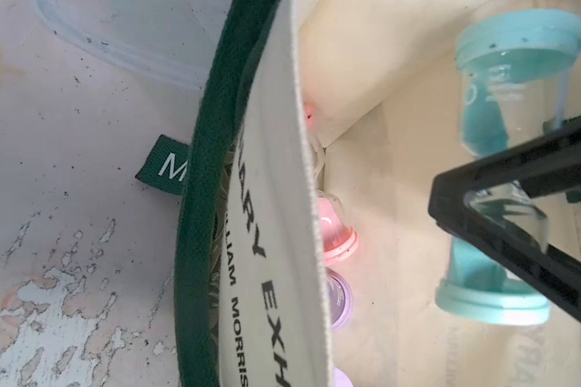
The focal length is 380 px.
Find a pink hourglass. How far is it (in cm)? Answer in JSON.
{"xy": [337, 234], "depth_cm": 27.5}
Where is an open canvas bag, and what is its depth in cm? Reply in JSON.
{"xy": [429, 43], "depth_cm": 18.7}
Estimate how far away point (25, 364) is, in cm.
21.7
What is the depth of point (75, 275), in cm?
23.6
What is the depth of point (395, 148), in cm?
25.0
